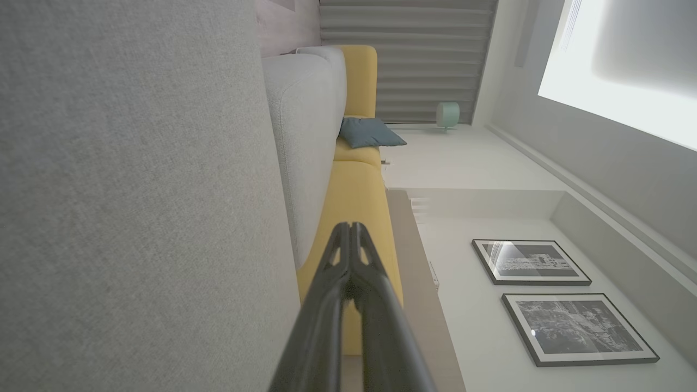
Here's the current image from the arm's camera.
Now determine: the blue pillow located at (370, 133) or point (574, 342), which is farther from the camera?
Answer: The blue pillow located at (370, 133).
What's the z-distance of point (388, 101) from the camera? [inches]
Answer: Approximately 144.2 inches.
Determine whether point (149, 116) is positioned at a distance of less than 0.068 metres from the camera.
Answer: No.
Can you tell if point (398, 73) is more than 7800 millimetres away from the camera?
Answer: No.
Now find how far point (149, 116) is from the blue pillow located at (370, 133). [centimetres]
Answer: Approximately 190.2 centimetres.
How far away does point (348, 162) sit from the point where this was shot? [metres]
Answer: Approximately 1.735 metres.
